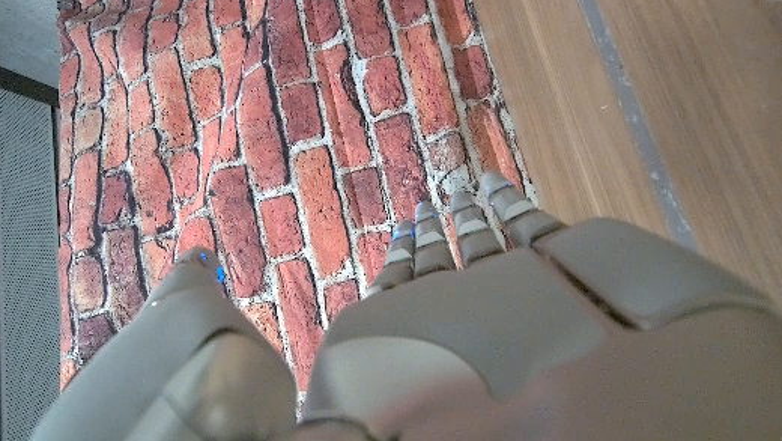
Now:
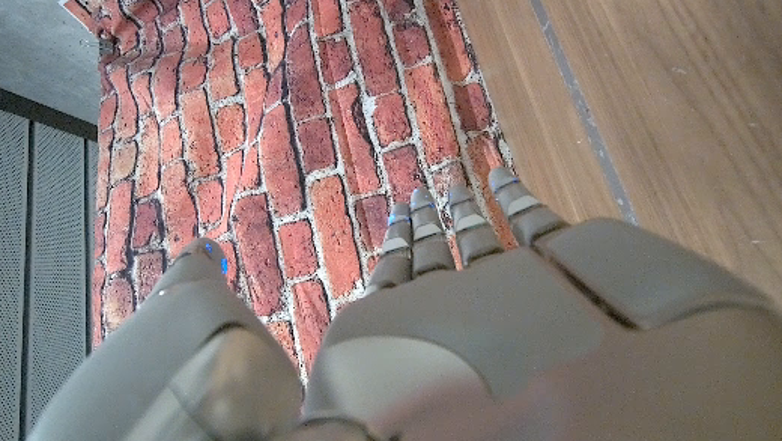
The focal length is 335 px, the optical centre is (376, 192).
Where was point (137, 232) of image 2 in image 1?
[105, 207]
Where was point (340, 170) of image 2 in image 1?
[327, 141]
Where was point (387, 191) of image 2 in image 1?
[378, 164]
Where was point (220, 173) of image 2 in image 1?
[196, 143]
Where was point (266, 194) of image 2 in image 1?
[246, 167]
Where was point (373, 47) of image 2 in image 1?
[364, 3]
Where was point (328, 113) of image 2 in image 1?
[314, 77]
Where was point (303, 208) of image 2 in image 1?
[286, 182]
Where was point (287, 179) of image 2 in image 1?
[270, 150]
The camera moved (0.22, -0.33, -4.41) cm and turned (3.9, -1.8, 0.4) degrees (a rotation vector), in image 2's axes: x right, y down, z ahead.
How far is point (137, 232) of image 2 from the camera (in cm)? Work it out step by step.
In image 1: (105, 207)
Lens distortion: small
Corrected for the turn = (105, 207) rotated by (-3.9, 1.8, -0.4) degrees = (121, 231)
Disparity in x = 121 - 137 = -16 px
Pixels from centre = 121 - 376 = -255 px
Depth = (focal length × move right - pixels from centre × move ahead) / disparity = (335 × 0.22 - (-255) × (-4.41)) / (-16) = (73.7 - 1124.55) / (-16) = -1050.85 / (-16) = 65.7 cm
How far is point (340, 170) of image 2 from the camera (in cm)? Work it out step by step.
In image 1: (327, 141)
Lens distortion: small
Corrected for the turn = (327, 141) rotated by (-3.9, 1.8, -0.4) degrees = (338, 165)
Disparity in y = 165 - 170 = -5 px, too small to triangulate
Depth ≈ 58.2 cm
